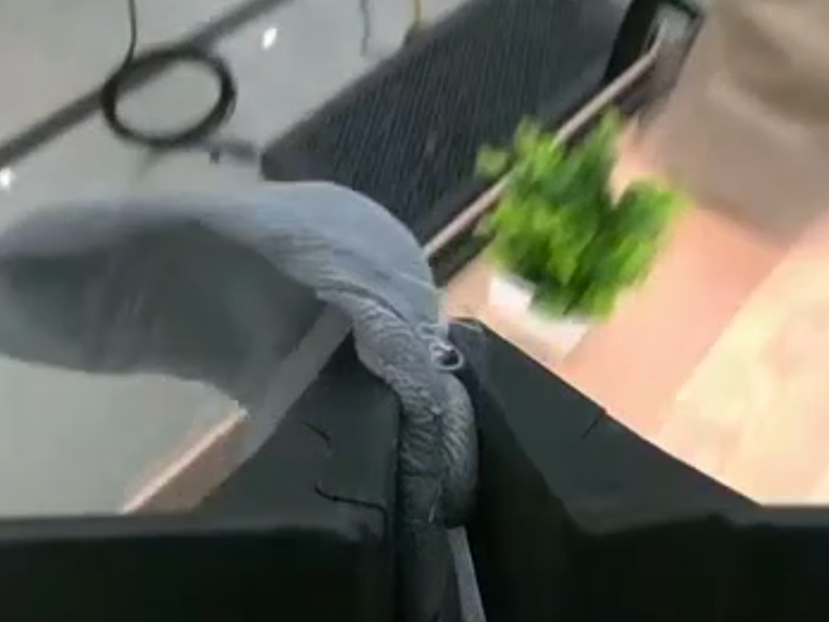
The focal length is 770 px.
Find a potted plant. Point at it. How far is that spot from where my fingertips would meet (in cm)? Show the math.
Where the fingertips would meet: pixel (411, 343), depth ~ 11.0 cm
Potted plant: pixel (575, 227), depth ~ 41.5 cm
Ahead = object depth - fingertip depth = 41.5 - 11.0 = 30.5 cm
Right of the fingertips ~ 11.7 cm
Down from the fingertips ~ -0.9 cm
Straight-line distance = sqrt(ahead**2 + right**2 + down**2) = sqrt(30.5**2 + 11.7**2 + (-0.9)**2) = 32.7 cm
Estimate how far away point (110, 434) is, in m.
1.353
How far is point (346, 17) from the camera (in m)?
2.058
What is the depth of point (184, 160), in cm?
174.9
